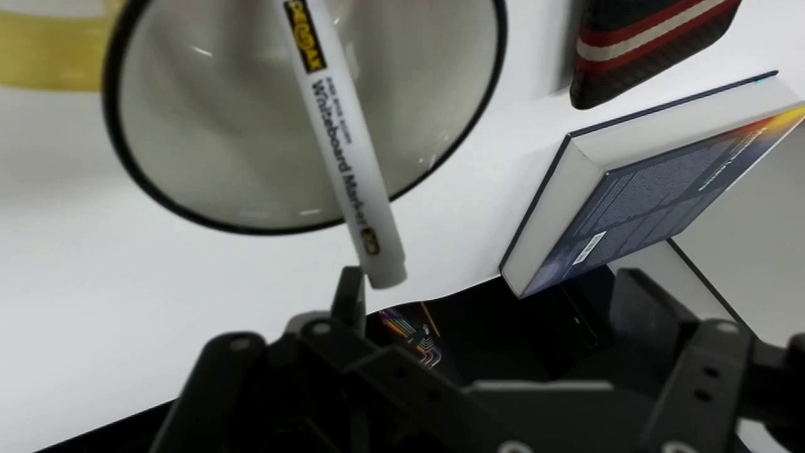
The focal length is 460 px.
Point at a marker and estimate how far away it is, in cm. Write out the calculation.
Position in the image: (343, 145)
Opposite edges: (321, 147), (368, 132)
Span in pixels = √((368 - 321)² + (147 - 132)²) = 49 px
Real span ≈ 1.4 cm
Depth = focal length · real span / span in pixels = 460 · 1.4 / 49 = 13.1 cm
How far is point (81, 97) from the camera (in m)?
0.17
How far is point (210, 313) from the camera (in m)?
0.33
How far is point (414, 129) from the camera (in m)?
0.15
